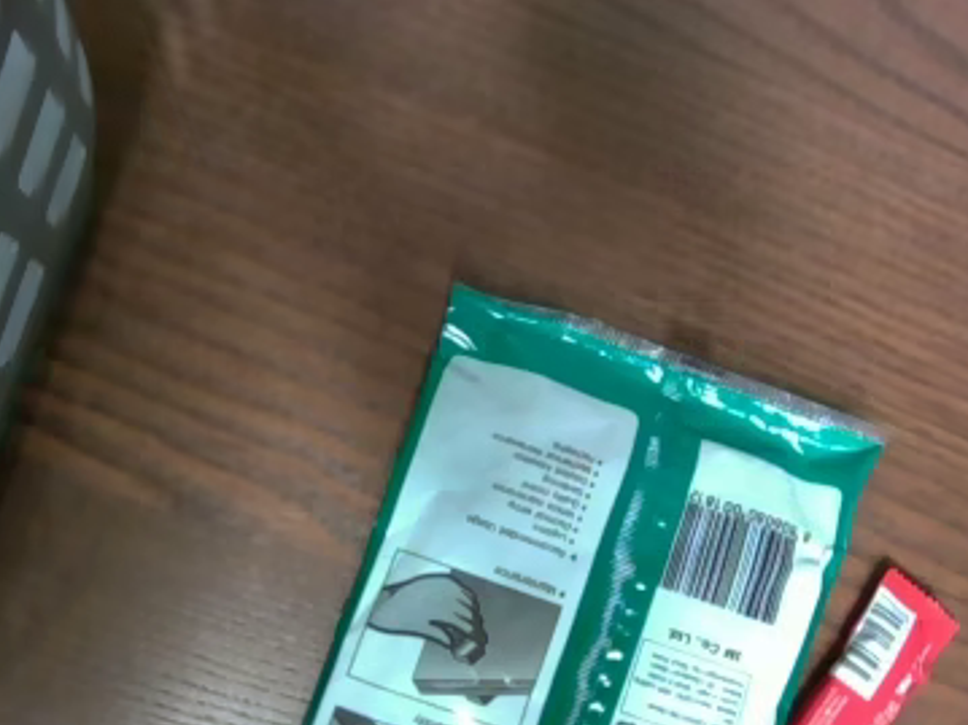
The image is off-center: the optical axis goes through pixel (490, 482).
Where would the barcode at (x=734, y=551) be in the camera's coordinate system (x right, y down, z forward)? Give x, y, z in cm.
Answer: (7.2, 2.1, 26.0)
